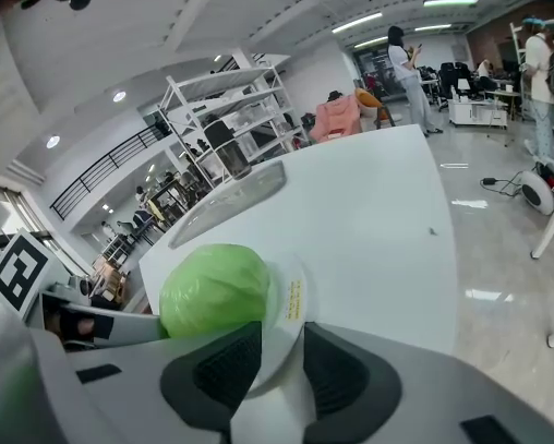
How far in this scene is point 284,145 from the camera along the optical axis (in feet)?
11.413

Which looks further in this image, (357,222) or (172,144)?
(172,144)

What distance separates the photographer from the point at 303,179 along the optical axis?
31.9 cm

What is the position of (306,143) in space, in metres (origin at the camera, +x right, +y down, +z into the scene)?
(0.565, -1.524, 3.048)

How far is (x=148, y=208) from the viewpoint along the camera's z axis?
277.9cm

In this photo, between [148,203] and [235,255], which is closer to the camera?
[235,255]

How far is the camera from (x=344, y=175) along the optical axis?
0.259 m

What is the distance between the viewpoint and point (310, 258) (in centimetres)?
15.4

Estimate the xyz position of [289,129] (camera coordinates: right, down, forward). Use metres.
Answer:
(0.232, -1.807, 3.036)

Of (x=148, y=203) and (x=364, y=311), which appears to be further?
(x=148, y=203)

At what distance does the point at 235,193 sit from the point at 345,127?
213.0 centimetres

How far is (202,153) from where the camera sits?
2102 mm

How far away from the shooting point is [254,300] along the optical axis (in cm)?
11.5

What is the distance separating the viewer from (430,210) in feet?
0.408

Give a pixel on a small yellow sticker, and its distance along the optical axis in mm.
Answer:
(292, 299), 119 mm

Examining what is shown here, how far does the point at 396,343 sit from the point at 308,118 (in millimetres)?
6580

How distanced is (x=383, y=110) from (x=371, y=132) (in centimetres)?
185.9

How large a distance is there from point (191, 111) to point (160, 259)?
194.7cm
